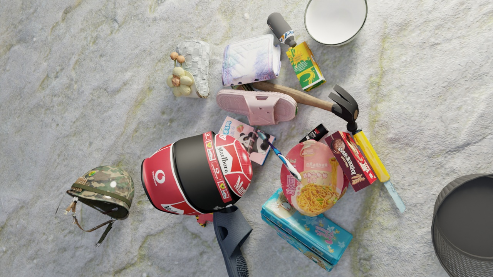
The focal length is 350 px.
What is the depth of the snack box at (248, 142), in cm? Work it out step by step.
Edges: (220, 127), (269, 152)
Real span ≈ 15.3 cm
Span in the image = √((269 - 220)² + (152 - 127)²) = 55 px
Distance = focal length × real span / span in the image = 350 × 15.3 / 55 = 97.4 cm
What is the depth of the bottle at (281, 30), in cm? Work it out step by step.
Edges: (270, 14), (294, 46)
Real span ≈ 11.0 cm
Span in the image = √((294 - 270)² + (46 - 14)²) = 40 px
Distance = focal length × real span / span in the image = 350 × 11.0 / 40 = 96.2 cm
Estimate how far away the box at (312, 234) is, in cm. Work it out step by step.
Edges: (266, 201), (342, 254)
Real span ≈ 24.6 cm
Span in the image = √((342 - 266)² + (254 - 201)²) = 93 px
Distance = focal length × real span / span in the image = 350 × 24.6 / 93 = 92.6 cm
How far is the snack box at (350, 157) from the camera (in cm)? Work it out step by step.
Edges: (335, 132), (367, 186)
Real span ≈ 14.8 cm
Span in the image = √((367 - 335)² + (186 - 132)²) = 63 px
Distance = focal length × real span / span in the image = 350 × 14.8 / 63 = 82.2 cm
